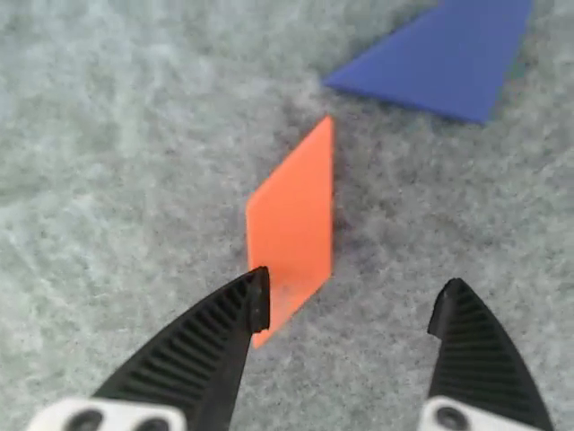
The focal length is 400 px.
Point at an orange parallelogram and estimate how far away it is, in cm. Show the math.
Pixel: (290, 210)
Endpoints: (246, 231), (331, 232)
Size in the image = √((331 - 246)² + (232 - 231)²) = 85 px
Actual size ≈ 2.6 cm
Distance from the camera = focal length × actual size / size in the image = 400 × 2.6 / 85 = 12.2 cm
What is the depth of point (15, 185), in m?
0.126
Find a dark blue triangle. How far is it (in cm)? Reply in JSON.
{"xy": [445, 65], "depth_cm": 11.0}
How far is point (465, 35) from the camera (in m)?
0.108
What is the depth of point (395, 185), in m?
0.128
